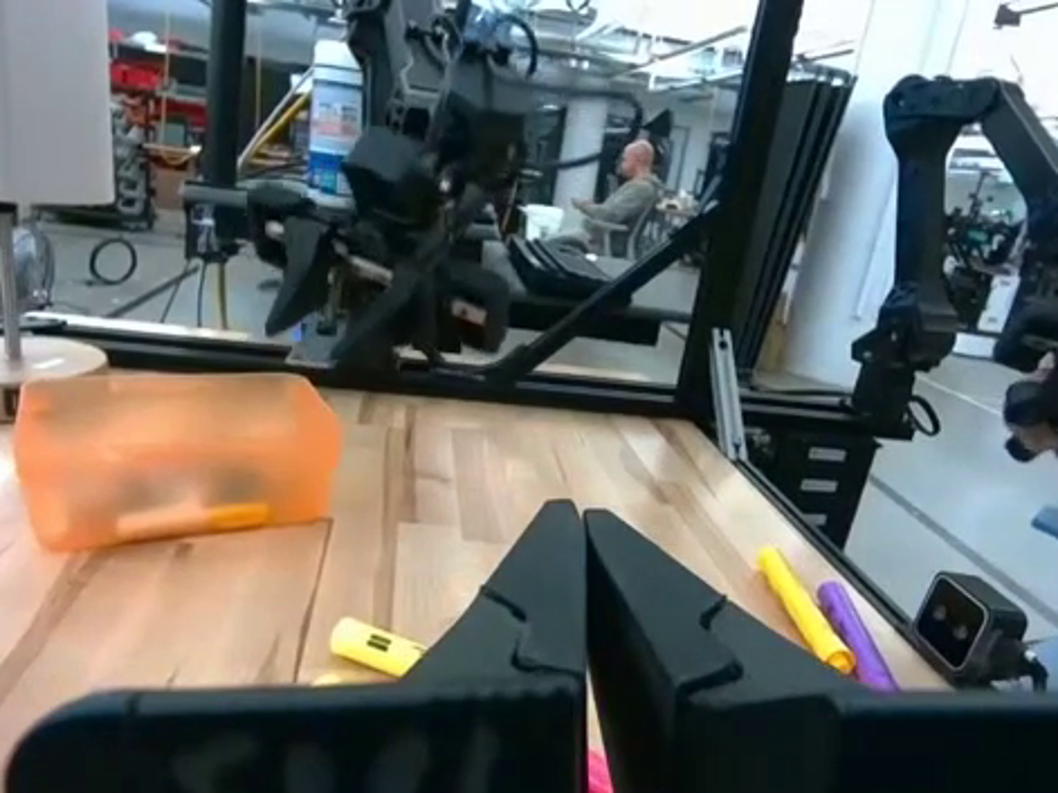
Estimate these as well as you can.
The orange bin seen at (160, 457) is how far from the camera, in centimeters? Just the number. 42.2
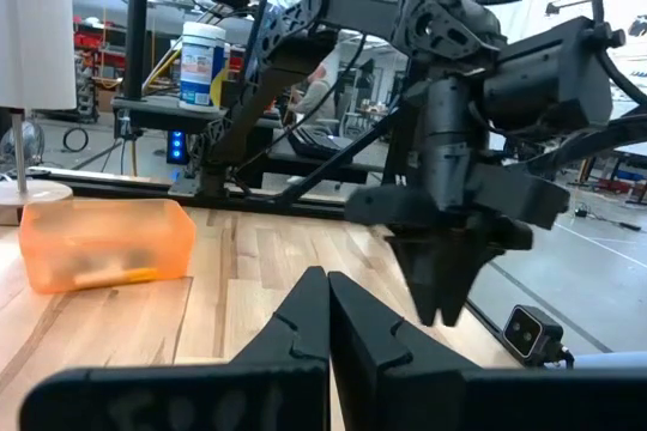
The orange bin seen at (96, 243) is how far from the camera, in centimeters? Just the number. 42.0
